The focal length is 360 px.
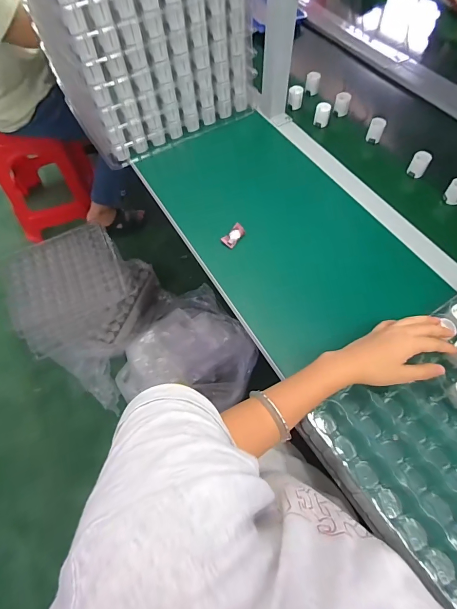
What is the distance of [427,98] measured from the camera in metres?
0.840

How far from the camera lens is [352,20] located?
1352 mm

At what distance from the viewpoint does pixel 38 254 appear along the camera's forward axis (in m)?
1.165

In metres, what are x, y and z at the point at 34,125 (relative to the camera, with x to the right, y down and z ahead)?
(-0.631, -0.583, 1.158)

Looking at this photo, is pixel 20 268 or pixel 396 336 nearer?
pixel 396 336

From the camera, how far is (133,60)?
0.595 meters

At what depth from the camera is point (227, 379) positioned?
113.4 centimetres

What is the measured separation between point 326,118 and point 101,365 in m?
0.978

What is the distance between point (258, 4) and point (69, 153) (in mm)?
897

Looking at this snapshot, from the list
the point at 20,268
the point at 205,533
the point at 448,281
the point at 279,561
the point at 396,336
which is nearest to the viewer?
the point at 205,533

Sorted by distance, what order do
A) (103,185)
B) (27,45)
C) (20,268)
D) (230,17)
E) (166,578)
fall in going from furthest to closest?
(103,185) → (20,268) → (27,45) → (230,17) → (166,578)

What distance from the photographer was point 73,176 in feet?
4.460

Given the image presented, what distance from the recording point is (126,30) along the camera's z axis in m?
0.560

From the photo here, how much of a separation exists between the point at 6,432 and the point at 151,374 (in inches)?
19.40

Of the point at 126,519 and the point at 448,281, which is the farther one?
the point at 448,281

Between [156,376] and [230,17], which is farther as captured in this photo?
[156,376]

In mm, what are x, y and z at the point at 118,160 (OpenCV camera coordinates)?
(-216, -284, 699)

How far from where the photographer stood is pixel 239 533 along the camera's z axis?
18.4 cm

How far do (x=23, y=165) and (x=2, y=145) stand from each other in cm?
30.1

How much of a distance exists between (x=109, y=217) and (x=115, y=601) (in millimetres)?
1427

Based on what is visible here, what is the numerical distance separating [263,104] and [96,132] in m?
0.347

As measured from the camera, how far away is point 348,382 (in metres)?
0.419

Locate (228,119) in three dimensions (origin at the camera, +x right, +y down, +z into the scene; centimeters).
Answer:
(-0.1, -39.0, 74.9)
